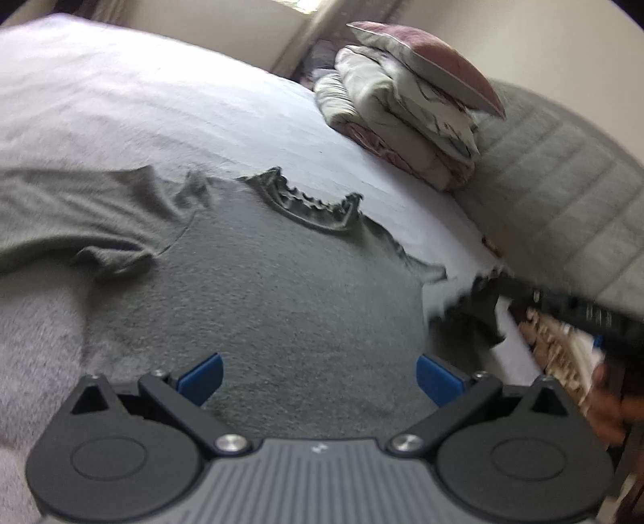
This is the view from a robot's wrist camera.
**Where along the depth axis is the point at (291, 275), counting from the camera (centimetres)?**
26 centimetres

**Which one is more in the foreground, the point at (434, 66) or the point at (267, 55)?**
the point at (434, 66)

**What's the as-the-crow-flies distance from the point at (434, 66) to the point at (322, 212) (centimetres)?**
64 centimetres

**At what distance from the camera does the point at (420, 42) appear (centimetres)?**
58 centimetres

